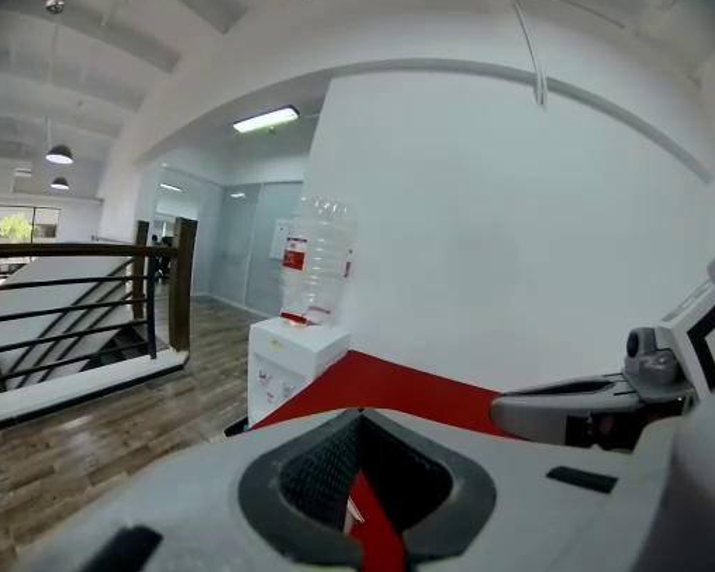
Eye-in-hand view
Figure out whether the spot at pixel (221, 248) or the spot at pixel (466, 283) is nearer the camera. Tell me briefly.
The spot at pixel (466, 283) is nearer.
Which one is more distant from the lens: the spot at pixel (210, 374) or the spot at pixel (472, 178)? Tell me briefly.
The spot at pixel (210, 374), by depth.
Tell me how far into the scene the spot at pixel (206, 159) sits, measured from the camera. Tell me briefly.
Roughly 3431mm.
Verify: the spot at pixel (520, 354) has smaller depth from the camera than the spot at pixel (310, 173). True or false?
true
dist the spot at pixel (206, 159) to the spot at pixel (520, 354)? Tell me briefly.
Roughly 5364mm.
